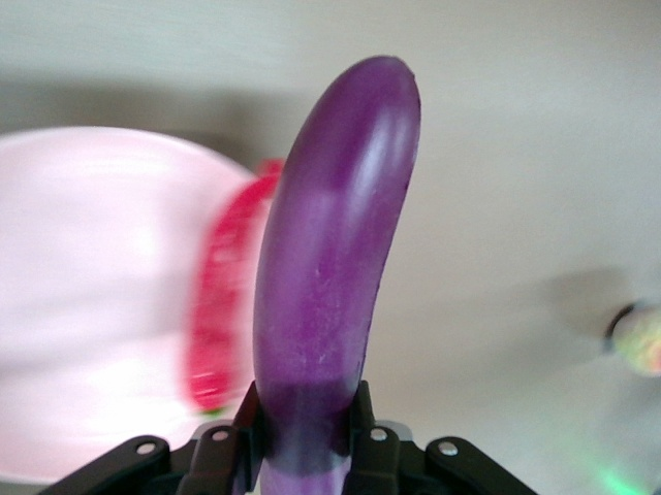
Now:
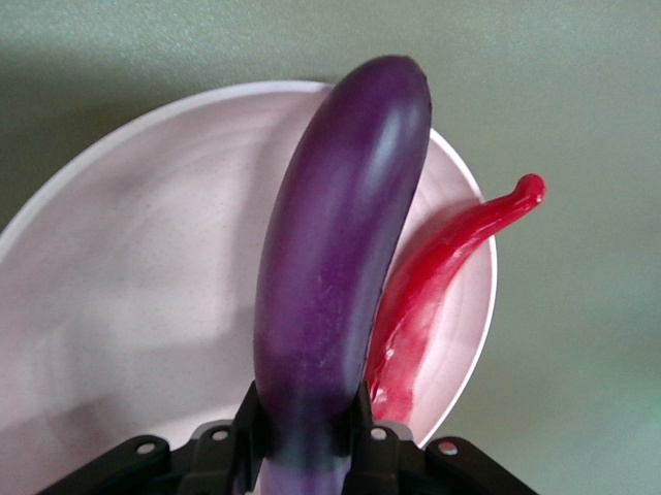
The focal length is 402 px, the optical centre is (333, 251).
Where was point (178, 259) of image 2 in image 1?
[27, 238]
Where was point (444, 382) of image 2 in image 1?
hidden
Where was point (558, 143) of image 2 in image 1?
hidden
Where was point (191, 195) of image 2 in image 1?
[41, 192]
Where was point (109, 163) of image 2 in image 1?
out of view
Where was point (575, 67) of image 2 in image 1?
hidden
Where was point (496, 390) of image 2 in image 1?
hidden
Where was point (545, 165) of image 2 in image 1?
hidden
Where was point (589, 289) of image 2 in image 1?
[427, 318]
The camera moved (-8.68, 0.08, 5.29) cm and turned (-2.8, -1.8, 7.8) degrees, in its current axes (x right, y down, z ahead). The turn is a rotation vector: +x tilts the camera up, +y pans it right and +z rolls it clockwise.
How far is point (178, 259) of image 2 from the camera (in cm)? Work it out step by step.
In image 1: (27, 238)
Lens distortion: small
Without the rotation = (27, 238) rotated by (2.8, 1.8, -7.8) degrees = (46, 259)
Shift in x = 46 - 178 = -132 px
Pixels from centre = 46 - 333 = -287 px
Depth = (focal length * move right - pixels from centre * move ahead) / shift = (402 * (-8.68) - (-287) * 5.29) / (-132) = (-3489.36 - (-1518.23)) / (-132) = -1971.13 / (-132) = 14.9 cm
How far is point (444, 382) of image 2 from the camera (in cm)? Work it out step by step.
In image 1: hidden, so can't triangulate
Depth ≈ 20.9 cm
